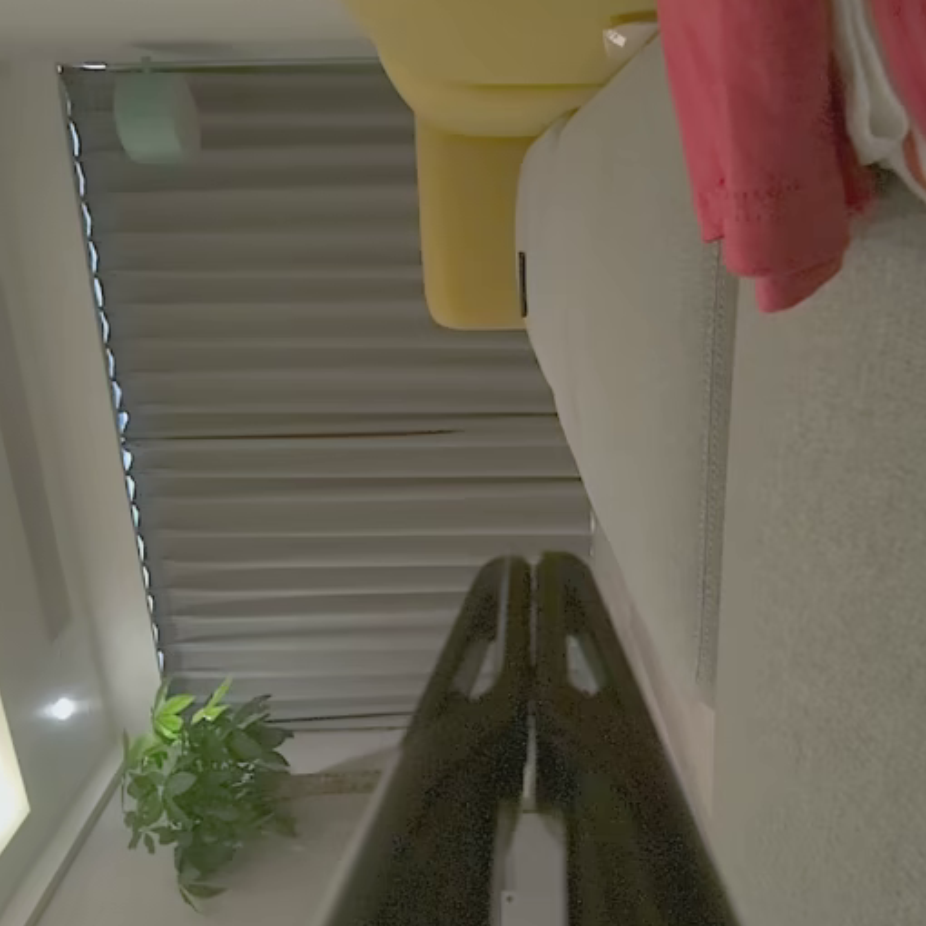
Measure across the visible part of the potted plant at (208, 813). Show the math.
True size ≈ 76.2 cm
Opposite edges: (201, 697), (213, 893)
Size in the image = √((213 − 201)² + (893 − 697)²) = 196 px
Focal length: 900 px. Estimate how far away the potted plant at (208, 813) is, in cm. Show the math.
Distance = focal length × true size / size in the image = 900 × 76.2 / 196 = 349.9 cm
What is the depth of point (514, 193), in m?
2.783
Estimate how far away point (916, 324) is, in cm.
22.5
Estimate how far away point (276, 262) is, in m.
3.713
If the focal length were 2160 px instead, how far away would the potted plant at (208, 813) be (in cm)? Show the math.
Distance = focal length × true size / size in the image = 2160 × 76.2 / 196 = 839.8 cm
